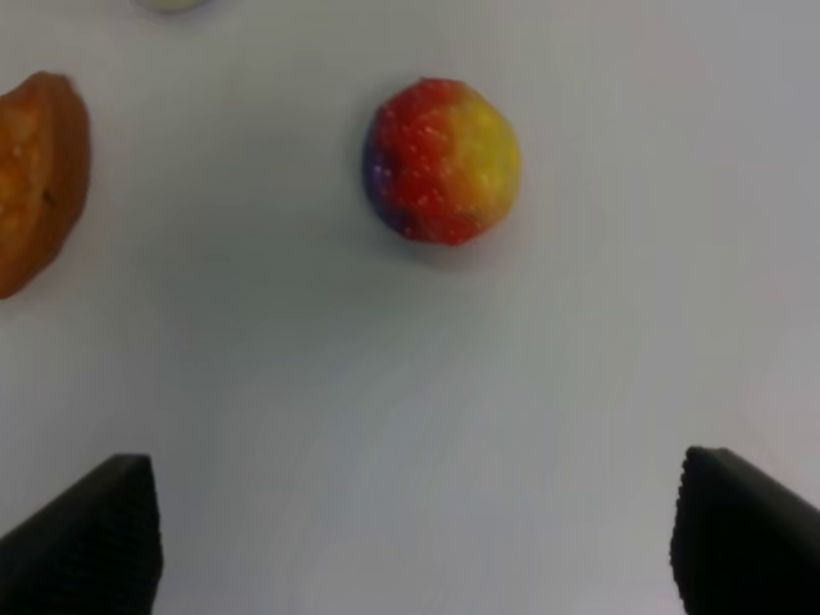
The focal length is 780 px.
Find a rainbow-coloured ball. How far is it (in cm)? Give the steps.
Location: (442, 159)
Opposite edges: (436, 243), (447, 80)
Size in the image = √((447 − 436)² + (243 − 80)²) = 163 px
True size ≈ 6.8 cm
Depth = focal length × true size / size in the image = 780 × 6.8 / 163 = 32.5 cm
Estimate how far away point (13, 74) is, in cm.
38.9
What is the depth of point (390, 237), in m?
0.351
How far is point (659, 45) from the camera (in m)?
0.355
